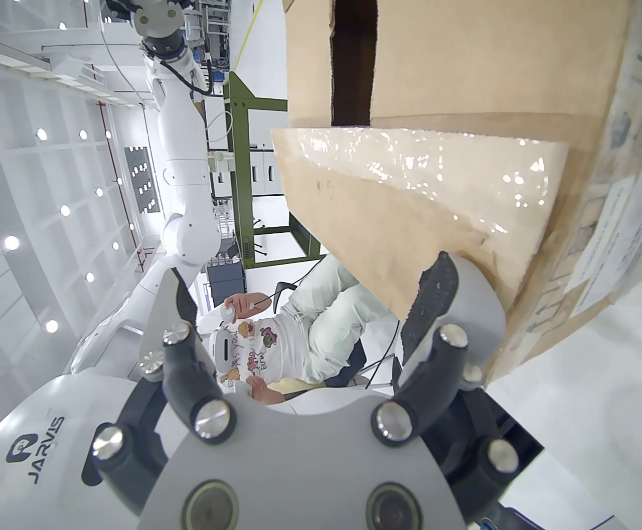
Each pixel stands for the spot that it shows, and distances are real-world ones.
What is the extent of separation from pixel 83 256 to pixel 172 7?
6.542 metres

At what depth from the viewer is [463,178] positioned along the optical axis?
87 millimetres

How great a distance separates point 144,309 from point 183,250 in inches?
5.26

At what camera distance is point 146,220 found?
21.565 ft

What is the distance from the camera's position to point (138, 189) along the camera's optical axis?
20.806 ft

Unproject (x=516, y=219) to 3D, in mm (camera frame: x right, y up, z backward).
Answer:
(68, 12, -74)

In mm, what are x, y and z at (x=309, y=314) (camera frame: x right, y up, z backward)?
(-9, -253, -1029)

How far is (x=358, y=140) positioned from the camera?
13.9cm

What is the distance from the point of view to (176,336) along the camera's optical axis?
0.079 metres

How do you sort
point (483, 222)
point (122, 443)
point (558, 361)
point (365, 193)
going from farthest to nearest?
point (558, 361)
point (365, 193)
point (483, 222)
point (122, 443)

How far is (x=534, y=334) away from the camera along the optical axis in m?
0.100

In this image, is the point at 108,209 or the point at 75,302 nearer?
the point at 75,302

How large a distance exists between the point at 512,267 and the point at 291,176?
23.6 centimetres

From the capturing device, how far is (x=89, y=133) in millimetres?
5449

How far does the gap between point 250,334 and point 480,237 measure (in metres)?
0.890

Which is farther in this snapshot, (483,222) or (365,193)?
(365,193)

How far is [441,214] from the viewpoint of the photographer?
0.331ft

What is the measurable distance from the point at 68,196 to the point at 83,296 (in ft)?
6.955

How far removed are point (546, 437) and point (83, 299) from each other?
6692 millimetres

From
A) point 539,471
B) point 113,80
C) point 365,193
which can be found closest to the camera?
point 365,193

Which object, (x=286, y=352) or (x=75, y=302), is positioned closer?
(x=286, y=352)

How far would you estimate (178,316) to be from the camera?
90 millimetres

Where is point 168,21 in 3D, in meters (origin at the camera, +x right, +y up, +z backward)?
(-0.205, 0.342, -0.318)
